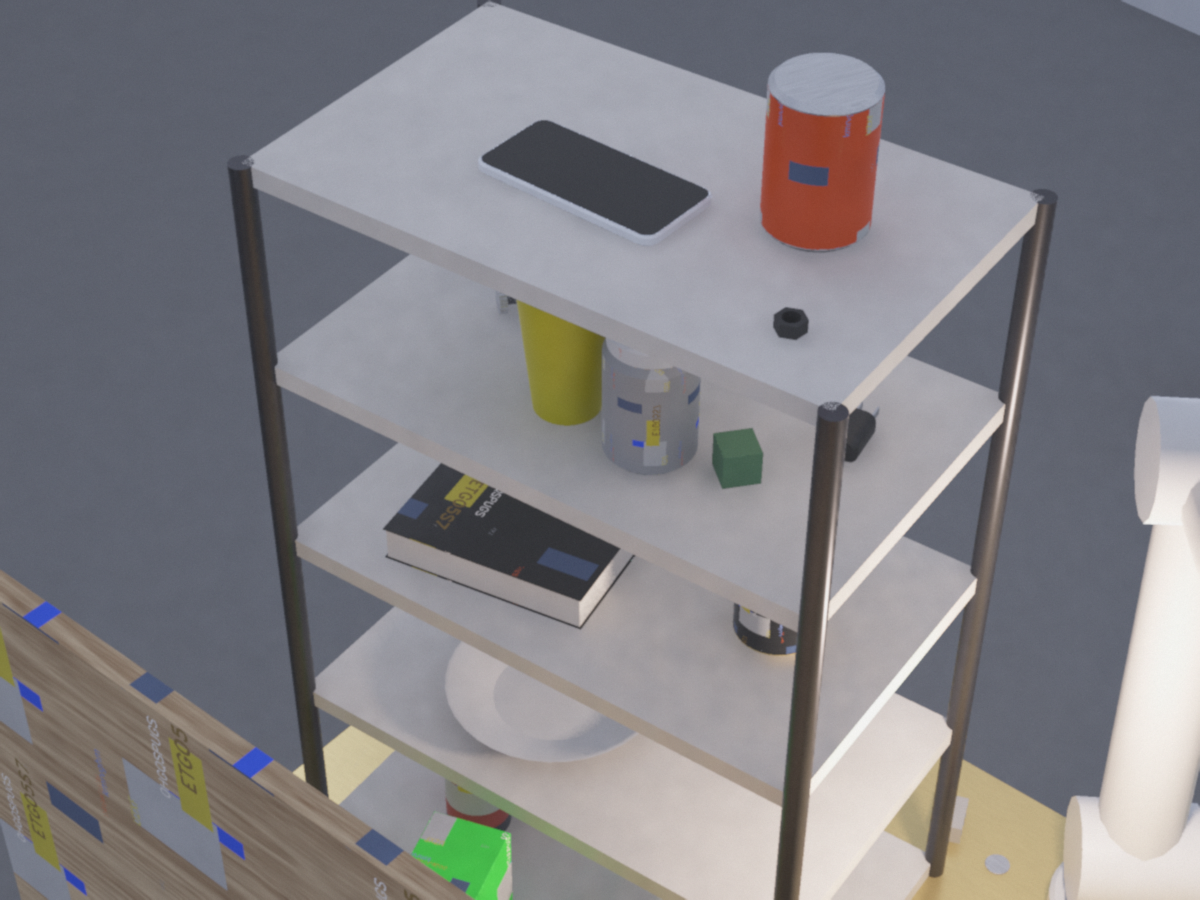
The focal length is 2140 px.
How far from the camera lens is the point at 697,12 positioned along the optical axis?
4652 millimetres

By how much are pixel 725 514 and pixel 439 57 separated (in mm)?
413

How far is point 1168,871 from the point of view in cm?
175.3

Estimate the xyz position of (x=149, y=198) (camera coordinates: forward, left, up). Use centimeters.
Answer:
(408.4, 86.1, 48.1)

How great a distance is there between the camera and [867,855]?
1897mm

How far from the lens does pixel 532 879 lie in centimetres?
187.4

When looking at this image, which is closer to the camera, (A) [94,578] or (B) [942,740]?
(B) [942,740]

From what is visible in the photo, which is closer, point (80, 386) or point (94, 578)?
point (94, 578)

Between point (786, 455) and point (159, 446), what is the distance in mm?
2189

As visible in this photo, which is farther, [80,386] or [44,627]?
[80,386]

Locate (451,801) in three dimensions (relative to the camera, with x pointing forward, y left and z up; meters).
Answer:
(1.887, 0.131, -0.310)

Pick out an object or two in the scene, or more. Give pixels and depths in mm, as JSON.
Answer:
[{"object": "coin", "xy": [997, 864], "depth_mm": 1908}, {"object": "can", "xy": [821, 151], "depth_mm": 1340}]

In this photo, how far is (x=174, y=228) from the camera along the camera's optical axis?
13.147 ft

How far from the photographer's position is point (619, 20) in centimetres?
462.3

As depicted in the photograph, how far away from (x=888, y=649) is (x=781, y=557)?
21.7 centimetres

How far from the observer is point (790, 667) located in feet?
5.217

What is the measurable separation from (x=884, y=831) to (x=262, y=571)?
5.208ft

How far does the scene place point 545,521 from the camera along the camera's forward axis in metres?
1.667
